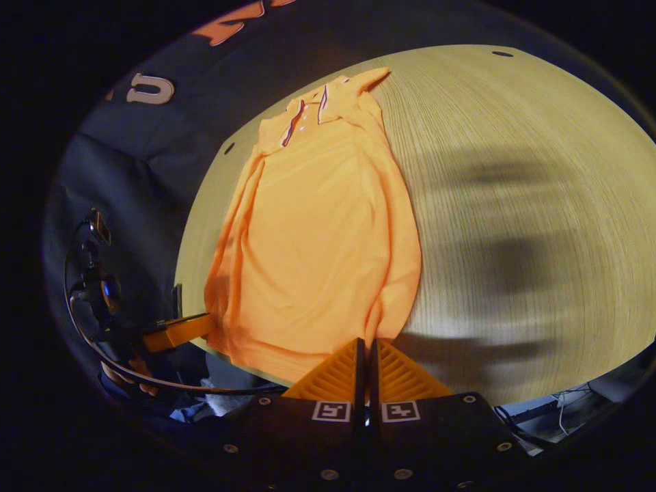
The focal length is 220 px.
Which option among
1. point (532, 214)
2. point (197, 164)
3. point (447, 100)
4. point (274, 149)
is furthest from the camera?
point (197, 164)

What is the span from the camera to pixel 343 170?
0.23 meters

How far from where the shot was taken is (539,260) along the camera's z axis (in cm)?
9.5

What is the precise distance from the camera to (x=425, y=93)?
206 mm

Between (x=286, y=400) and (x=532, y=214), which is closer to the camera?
(x=286, y=400)

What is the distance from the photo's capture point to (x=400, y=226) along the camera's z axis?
162 millimetres

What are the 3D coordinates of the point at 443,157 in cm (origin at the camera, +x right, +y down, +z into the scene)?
(10.1, -9.3, 16.4)

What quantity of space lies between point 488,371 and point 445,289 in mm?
76

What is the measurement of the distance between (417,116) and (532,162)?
14.5 centimetres

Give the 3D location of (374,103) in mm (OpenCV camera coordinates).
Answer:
(55, -233, 247)

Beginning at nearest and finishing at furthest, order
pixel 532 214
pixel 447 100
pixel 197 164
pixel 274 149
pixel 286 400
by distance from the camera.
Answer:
pixel 286 400, pixel 532 214, pixel 447 100, pixel 274 149, pixel 197 164

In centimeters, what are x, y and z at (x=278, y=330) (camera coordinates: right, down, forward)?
(-5.3, 9.5, 20.3)

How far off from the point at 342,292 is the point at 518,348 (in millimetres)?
144

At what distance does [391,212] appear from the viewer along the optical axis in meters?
0.17

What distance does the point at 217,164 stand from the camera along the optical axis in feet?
2.04

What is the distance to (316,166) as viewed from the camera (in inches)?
10.14

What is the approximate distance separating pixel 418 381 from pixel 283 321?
0.15 meters

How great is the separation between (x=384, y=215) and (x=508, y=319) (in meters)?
0.13

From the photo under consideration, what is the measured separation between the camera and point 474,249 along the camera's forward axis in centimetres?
12.7

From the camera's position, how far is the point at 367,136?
0.22m

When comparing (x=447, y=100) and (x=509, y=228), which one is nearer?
(x=509, y=228)

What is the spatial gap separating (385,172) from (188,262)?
0.51 meters

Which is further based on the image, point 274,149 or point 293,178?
point 274,149
